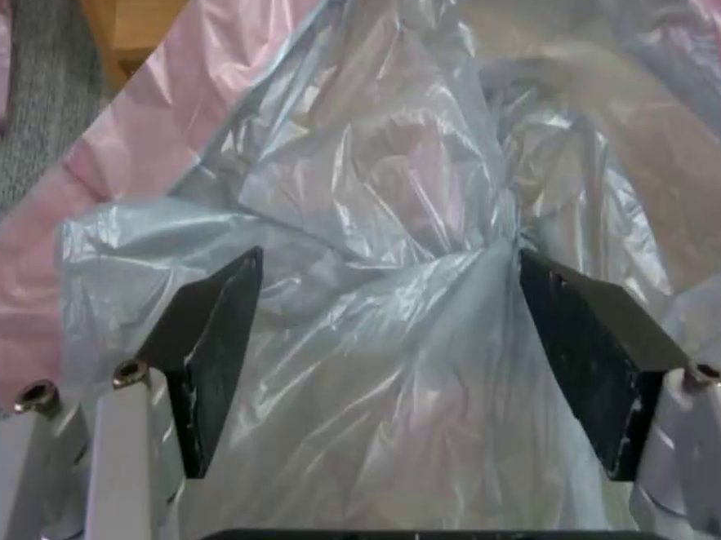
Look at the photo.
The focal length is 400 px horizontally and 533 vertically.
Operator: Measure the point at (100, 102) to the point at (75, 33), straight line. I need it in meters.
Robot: 0.095 m
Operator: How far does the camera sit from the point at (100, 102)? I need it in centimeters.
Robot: 47.5 cm
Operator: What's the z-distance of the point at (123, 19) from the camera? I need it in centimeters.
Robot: 43.1 cm
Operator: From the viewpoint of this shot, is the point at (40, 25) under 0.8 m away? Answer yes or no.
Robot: yes
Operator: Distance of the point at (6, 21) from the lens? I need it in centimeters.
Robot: 42.6 cm
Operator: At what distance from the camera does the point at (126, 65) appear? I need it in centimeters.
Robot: 43.6 cm
